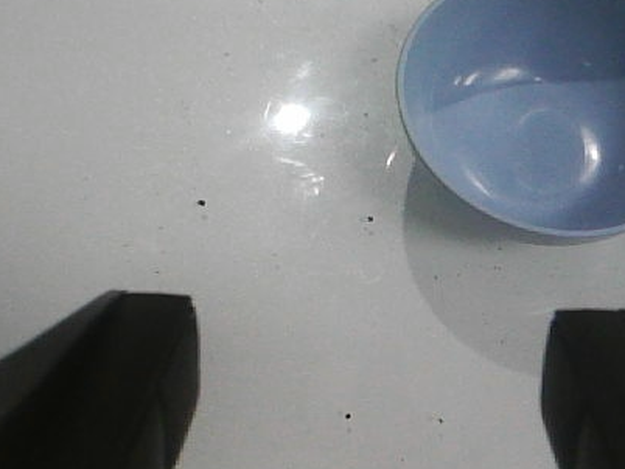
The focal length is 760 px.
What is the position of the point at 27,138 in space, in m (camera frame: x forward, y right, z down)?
(0.376, -0.135, -0.046)

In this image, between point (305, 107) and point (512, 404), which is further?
point (305, 107)

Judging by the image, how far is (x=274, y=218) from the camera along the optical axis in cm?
35.5

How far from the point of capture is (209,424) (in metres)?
0.323

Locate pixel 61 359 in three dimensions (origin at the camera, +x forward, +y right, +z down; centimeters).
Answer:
(9.6, -3.0, 1.5)

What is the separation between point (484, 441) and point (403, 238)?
0.309 ft

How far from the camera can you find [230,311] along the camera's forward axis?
340 mm

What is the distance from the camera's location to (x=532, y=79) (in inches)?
14.49

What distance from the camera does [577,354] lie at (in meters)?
0.098

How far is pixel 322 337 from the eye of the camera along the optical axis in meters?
0.334

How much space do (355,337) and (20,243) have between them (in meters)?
0.155

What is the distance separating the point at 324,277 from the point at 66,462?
0.262 m

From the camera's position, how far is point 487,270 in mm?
342

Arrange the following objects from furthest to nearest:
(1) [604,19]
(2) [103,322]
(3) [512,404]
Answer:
1. (1) [604,19]
2. (3) [512,404]
3. (2) [103,322]

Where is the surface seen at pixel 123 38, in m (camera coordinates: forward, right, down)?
(0.396, -0.096, -0.101)

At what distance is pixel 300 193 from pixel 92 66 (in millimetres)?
127

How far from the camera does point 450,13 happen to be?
0.337 meters

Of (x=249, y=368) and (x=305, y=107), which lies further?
(x=305, y=107)

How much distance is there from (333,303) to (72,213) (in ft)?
0.415

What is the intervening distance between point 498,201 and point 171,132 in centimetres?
16.0

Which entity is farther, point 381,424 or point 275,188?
point 275,188

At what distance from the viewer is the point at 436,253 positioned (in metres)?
0.346

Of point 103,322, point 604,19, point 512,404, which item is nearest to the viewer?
point 103,322
